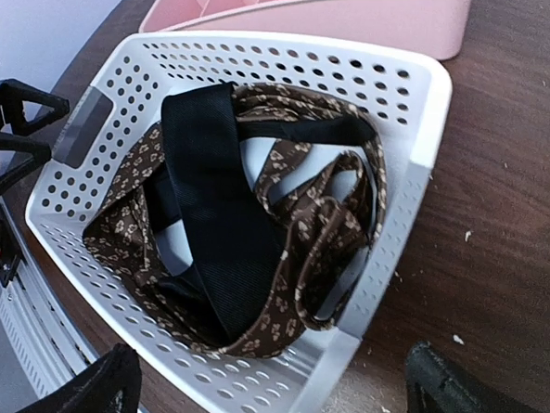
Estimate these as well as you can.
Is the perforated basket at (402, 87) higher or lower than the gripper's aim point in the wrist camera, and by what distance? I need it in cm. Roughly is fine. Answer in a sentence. Relative to where the jaws point in the wrist view, the perforated basket at (402, 87) is 8 cm up.
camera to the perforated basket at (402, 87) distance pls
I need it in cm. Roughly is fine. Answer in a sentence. Relative to the camera, the perforated basket at (402, 87) sits at a depth of 17 cm.
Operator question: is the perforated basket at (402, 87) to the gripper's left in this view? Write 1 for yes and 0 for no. 0
